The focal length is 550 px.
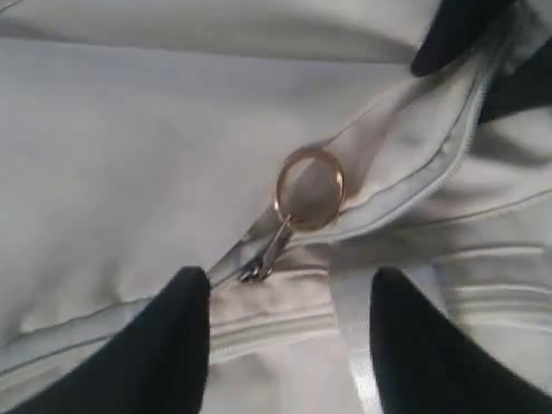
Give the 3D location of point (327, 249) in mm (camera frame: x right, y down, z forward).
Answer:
(21, 17, 230)

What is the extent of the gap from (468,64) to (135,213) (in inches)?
5.90

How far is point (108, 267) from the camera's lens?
24.0 cm

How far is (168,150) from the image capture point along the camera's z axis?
24.2 cm

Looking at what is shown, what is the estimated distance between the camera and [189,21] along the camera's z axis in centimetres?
25.3

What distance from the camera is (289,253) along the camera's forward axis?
0.231 meters

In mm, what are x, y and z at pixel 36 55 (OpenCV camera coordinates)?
(-111, -70, 252)

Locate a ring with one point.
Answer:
(308,189)

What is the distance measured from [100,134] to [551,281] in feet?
0.642

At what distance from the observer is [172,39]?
0.831ft

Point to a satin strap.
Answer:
[359,364]

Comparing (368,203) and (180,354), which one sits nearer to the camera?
(180,354)

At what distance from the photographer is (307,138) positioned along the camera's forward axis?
0.237 metres

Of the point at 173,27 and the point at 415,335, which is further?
the point at 173,27

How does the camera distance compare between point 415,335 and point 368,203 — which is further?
point 368,203

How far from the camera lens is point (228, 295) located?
23.3cm

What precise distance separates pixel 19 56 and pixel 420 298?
22.5cm

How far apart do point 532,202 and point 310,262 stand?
0.306 ft

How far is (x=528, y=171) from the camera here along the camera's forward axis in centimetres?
22.2
